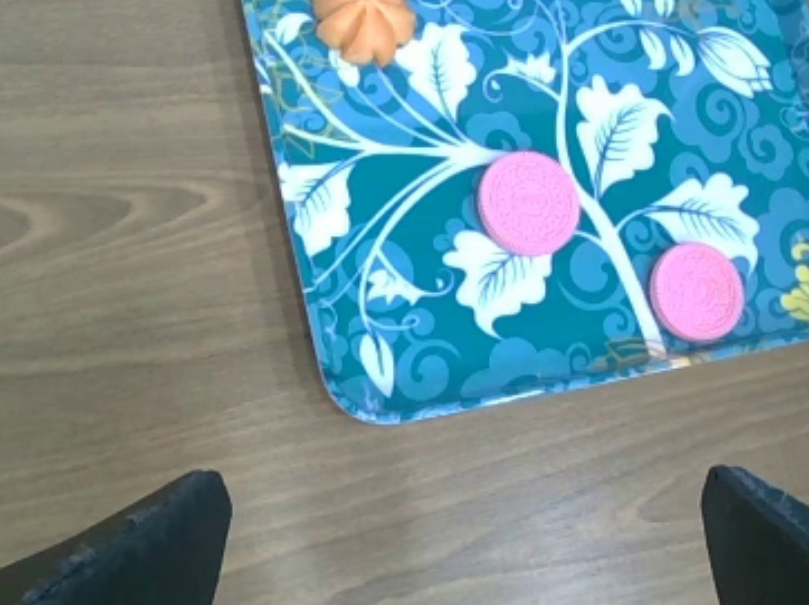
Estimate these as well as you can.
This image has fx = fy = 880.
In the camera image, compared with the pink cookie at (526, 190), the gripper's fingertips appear lower.
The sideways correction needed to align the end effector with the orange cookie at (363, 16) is 4.1cm left.
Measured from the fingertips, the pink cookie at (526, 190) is 23.4cm away.
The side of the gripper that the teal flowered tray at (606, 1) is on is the right.
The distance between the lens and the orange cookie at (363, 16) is 34.9cm.
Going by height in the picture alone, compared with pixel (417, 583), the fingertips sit higher.
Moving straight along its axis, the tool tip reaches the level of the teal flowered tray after 30.6cm.
